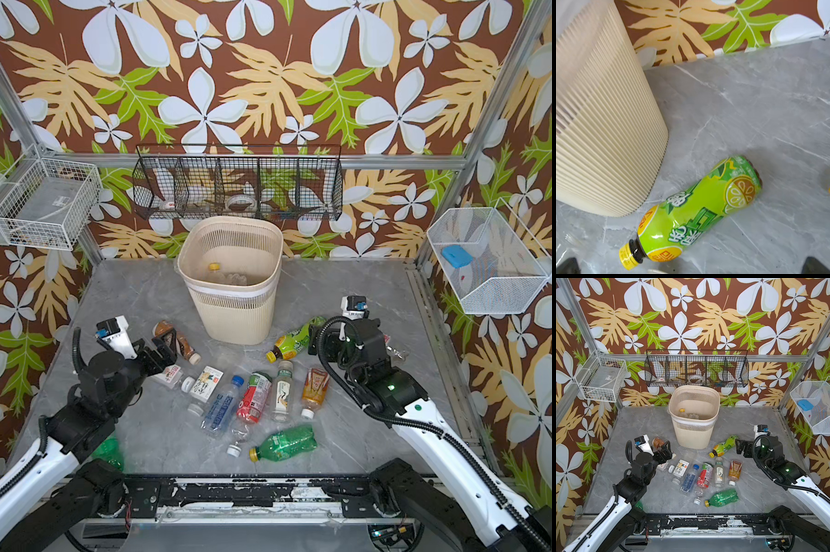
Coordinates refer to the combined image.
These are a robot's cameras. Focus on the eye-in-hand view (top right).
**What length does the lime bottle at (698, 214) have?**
Approx. 20.6 centimeters.

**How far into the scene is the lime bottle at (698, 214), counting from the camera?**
Approx. 27.6 centimeters.

